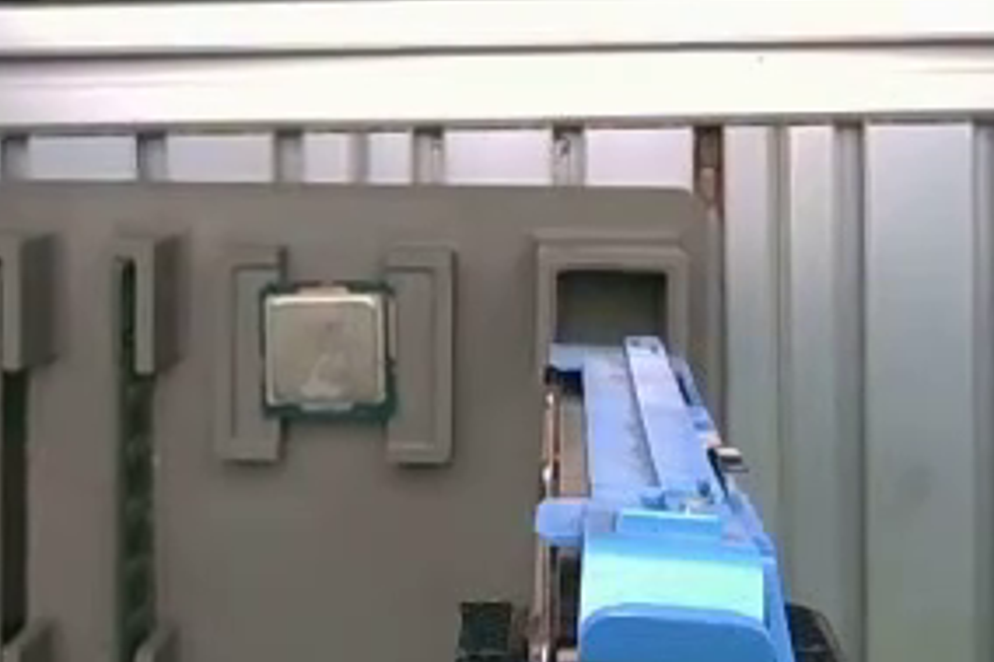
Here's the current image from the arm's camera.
The grey tray at <201, 604> stays put while the disk is moved to it. Is that move closer to the camera or farther from the camera?

farther

In the photo, does the grey tray at <201, 604> lie right or left of the disk?

left

Is the width of the processor chip smaller than 50 millimetres?

yes

